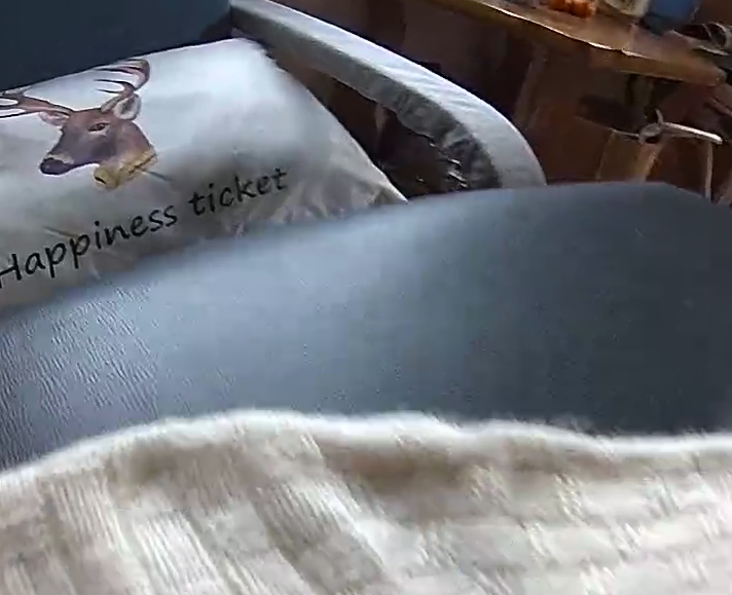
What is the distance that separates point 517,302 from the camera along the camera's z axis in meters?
0.311

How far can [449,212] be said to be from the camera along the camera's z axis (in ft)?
1.215

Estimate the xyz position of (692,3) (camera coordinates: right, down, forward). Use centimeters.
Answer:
(90.1, -92.0, 152.1)

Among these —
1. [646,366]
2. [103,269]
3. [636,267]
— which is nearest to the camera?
[646,366]

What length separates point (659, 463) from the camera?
0.227 meters

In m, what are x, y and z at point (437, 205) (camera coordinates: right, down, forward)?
(0.042, -0.056, 0.375)

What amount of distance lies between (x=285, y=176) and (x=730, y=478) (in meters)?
0.494

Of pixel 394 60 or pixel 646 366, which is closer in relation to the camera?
pixel 646 366

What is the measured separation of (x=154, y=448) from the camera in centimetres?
18.9

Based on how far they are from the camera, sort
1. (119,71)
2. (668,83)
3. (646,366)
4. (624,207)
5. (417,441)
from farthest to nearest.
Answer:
(668,83) → (119,71) → (624,207) → (646,366) → (417,441)

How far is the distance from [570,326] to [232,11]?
2.242ft

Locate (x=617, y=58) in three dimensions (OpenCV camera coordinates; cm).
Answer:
(36.9, -38.8, 87.0)

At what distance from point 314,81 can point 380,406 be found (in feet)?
1.873

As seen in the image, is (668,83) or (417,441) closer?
(417,441)

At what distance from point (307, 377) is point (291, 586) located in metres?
0.096

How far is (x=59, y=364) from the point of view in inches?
9.13

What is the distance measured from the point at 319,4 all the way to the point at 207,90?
0.615 m

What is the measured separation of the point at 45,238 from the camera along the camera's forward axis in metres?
0.496

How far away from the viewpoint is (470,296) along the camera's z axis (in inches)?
12.11

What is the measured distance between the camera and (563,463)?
0.708 feet

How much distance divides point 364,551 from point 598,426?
0.416 ft

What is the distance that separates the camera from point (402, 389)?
9.79 inches

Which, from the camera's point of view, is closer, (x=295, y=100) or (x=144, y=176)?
(x=144, y=176)
